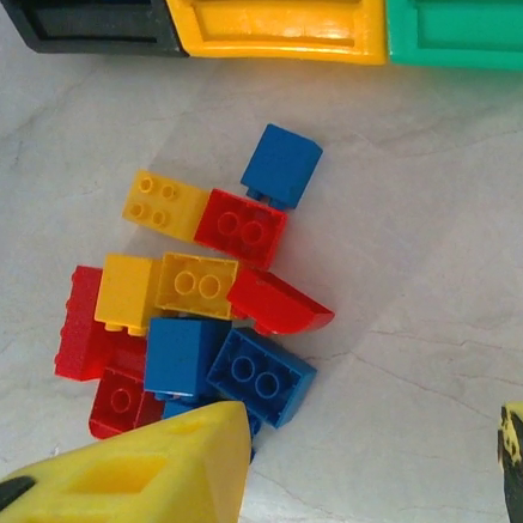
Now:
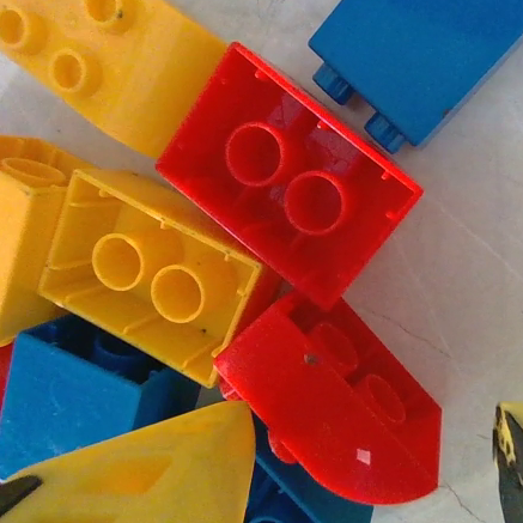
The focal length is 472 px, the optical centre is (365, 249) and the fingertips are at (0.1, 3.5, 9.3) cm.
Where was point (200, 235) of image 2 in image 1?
[214, 258]
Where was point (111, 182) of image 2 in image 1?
[178, 251]
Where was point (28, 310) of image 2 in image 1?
[151, 314]
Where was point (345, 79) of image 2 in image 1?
[255, 189]
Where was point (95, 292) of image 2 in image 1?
[177, 299]
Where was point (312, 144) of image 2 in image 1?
[248, 213]
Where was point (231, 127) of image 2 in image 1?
[218, 217]
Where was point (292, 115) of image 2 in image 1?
[239, 206]
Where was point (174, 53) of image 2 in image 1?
[194, 200]
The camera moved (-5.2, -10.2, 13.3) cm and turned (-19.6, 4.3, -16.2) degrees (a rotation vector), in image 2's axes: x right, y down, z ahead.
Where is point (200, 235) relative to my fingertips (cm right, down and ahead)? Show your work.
Same point in image 1: (214, 258)
Lens distortion: small
With the camera's turn undone = (214, 258) rotated by (19.6, -4.3, 16.2) degrees = (190, 37)
Shift in y = 37 − 235 = -198 px
Pixels from centre = 37 − 249 = -212 px
Depth = (focal length × move down − pixels from centre × move ahead) / shift = (472 × (-10.2) − (-212) × 13.3) / (-198) = (-4814.4 − (-2819.6)) / (-198) = -1994.8 / (-198) = 10.1 cm
Right of the camera = (x − centre x) × depth / focal length = (200 − 365) × 10.1 / 472 = -3.5 cm
Down from the camera = (y − centre y) × depth / focal length = (235 − 249) × 10.1 / 472 = -0.3 cm
From the fingertips = (right, down, depth) − fingertips = (-3.5, -0.3, 10.1) − (0.1, 3.5, 9.3) = (-3.6, -3.8, 0.8) cm
If I closed now, would that point be between the fingertips? no
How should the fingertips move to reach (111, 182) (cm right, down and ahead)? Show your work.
Same point in image 1: (178, 251)
Lens distortion: small
With the camera's turn undone = (178, 251) rotated by (19.6, -4.3, 16.2) degrees = (151, 16)
Shift in y = 16 − 182 = -166 px
Pixels from centre = 16 − 249 = -233 px
Depth = (focal length × move down − pixels from centre × move ahead) / shift = (472 × (-10.2) − (-233) × 13.3) / (-166) = (-4814.4 − (-3098.9)) / (-166) = -1715.5 / (-166) = 10.3 cm
Right of the camera = (x − centre x) × depth / focal length = (111 − 365) × 10.3 / 472 = -5.5 cm
Down from the camera = (y − centre y) × depth / focal length = (182 − 249) × 10.3 / 472 = -1.5 cm
From the fingertips = (right, down, depth) − fingertips = (-5.5, -1.5, 10.3) − (0.1, 3.5, 9.3) = (-5.6, -5.0, 1.0) cm
If I closed now, would that point be between the fingertips? no
